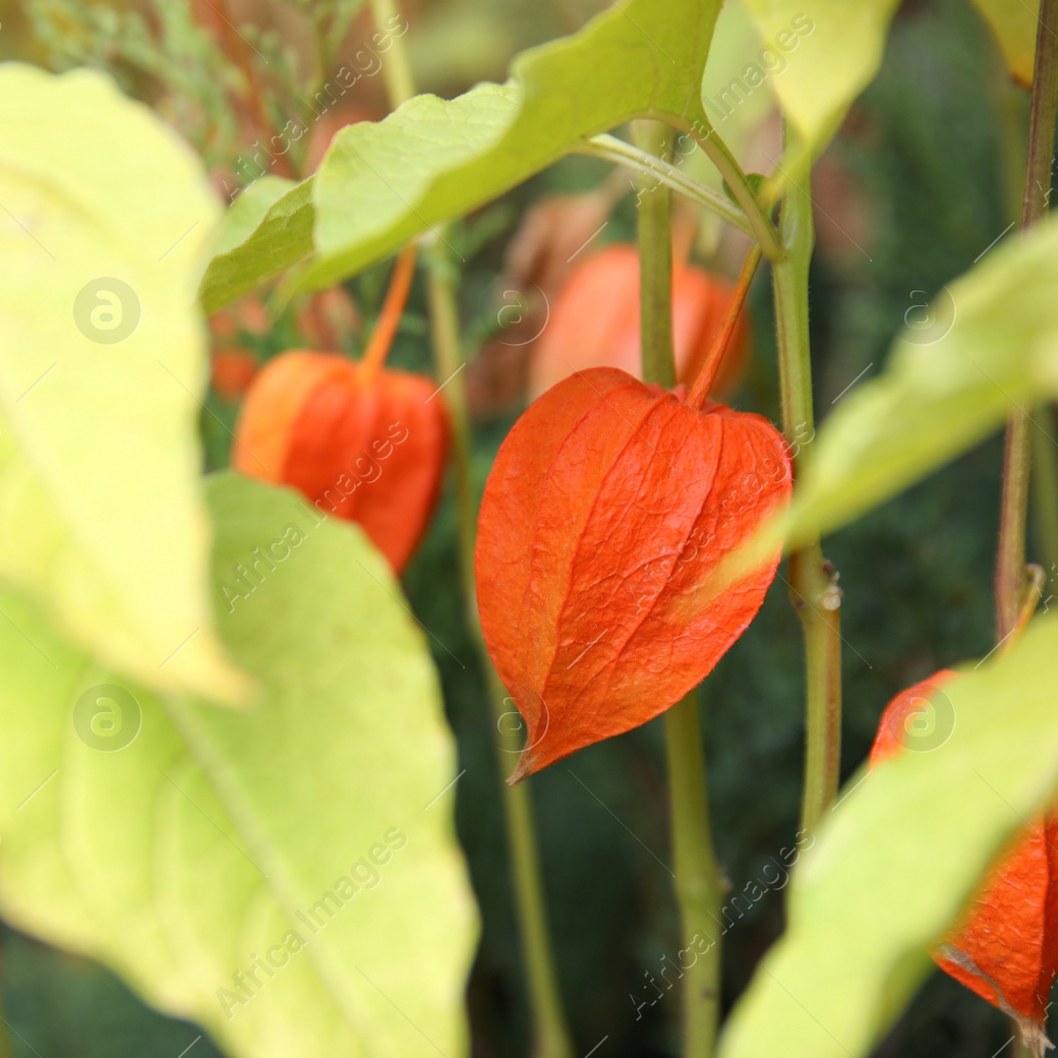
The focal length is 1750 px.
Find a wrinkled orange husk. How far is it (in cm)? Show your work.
Pixel: (620, 553)
Edge pixels: (531, 772), (674, 398)
Span in the image = sqrt((674 - 531)^2 + (772 - 398)^2) = 400 px
Physical span ≈ 5.0 cm
Depth = focal length * physical span / span in the image = 1750 * 5.0 / 400 = 21.9 cm
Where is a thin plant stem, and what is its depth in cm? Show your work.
Pixel: (808, 557)
Edge pixels: (788, 127), (818, 821)
Span in the image = sqrt((818 - 788)^2 + (821 - 127)^2) = 695 px
Physical span ≈ 8.7 cm
Depth = focal length * physical span / span in the image = 1750 * 8.7 / 695 = 21.9 cm
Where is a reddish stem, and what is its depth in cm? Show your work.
Pixel: (726, 333)
Edge pixels: (694, 406), (759, 248)
Span in the image = sqrt((759 - 694)^2 + (406 - 248)^2) = 171 px
Physical span ≈ 2.2 cm
Depth = focal length * physical span / span in the image = 1750 * 2.2 / 171 = 22.5 cm
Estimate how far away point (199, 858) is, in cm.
17.7
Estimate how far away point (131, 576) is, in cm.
15.3
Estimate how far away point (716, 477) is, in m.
0.216
